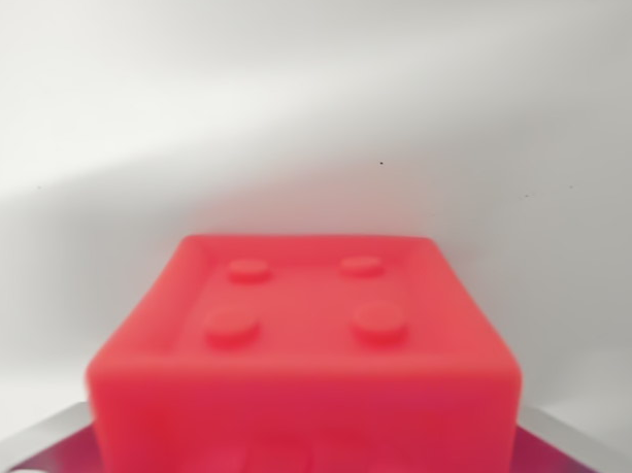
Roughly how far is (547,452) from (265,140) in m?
0.075

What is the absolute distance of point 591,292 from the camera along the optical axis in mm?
117

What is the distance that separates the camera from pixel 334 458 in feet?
0.236

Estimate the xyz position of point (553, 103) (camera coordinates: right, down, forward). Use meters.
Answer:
(0.047, -0.027, 0.105)

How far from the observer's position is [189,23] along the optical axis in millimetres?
101

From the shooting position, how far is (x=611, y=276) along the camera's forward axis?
0.116 meters

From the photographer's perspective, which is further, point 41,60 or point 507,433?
point 41,60

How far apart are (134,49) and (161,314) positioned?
5.4 cm

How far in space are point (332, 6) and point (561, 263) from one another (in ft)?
0.238

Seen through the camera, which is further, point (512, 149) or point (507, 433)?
point (512, 149)

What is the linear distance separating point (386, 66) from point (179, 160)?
1.81 inches

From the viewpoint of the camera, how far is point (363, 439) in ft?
0.235

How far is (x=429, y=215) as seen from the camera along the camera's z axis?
0.366ft

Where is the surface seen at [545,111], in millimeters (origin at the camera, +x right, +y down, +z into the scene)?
(46, -25, 105)

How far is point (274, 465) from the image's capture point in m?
0.071

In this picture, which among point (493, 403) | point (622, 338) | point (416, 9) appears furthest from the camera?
point (622, 338)

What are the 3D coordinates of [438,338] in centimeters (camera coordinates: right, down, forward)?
(1.8, 1.5, 7.5)

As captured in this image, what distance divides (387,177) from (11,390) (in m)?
0.101

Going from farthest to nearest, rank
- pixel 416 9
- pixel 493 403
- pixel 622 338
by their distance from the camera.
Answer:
pixel 622 338 > pixel 416 9 > pixel 493 403

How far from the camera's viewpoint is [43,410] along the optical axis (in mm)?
126

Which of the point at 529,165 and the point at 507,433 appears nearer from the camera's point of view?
the point at 507,433

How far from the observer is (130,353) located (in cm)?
7.0

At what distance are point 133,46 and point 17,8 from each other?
0.023 meters
